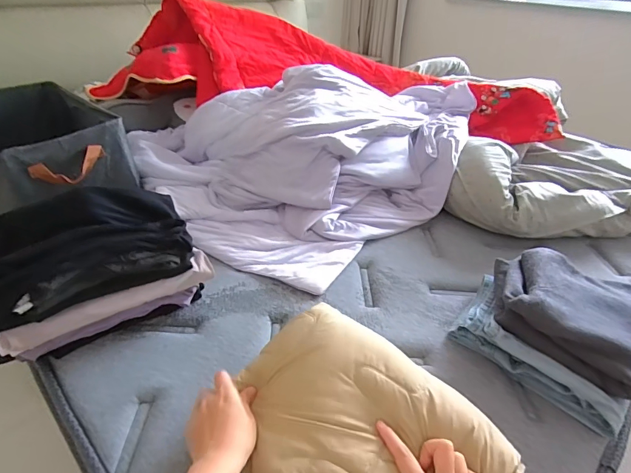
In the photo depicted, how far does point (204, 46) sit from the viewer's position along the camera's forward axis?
118.0cm

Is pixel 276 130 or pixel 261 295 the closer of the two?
pixel 261 295

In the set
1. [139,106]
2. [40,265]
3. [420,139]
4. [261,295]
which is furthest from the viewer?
[139,106]

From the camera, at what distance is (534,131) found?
1187mm

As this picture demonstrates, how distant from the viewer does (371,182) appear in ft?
3.267

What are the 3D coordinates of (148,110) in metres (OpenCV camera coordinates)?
(-0.489, -0.373, 1.203)

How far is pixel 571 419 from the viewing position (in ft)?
1.822

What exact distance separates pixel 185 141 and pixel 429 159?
66.8 centimetres

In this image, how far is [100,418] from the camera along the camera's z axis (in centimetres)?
54.2

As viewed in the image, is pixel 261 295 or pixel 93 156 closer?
pixel 261 295

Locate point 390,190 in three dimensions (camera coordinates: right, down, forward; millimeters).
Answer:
(194, -119, 1031)

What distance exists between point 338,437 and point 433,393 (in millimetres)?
122

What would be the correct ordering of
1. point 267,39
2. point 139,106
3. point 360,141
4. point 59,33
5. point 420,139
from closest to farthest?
point 360,141, point 420,139, point 139,106, point 267,39, point 59,33

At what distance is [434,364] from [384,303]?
0.148 m

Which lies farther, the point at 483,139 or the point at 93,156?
the point at 483,139

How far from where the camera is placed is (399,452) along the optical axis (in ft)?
1.359

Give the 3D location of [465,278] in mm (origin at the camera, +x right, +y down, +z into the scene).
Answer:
(308, 86, 816)

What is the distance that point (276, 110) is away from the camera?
103.5cm

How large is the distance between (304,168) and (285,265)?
263 millimetres

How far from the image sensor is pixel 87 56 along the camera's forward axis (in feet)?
5.571

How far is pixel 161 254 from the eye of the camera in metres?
0.639

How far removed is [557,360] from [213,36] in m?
1.216

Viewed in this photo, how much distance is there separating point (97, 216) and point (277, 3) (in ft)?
6.557
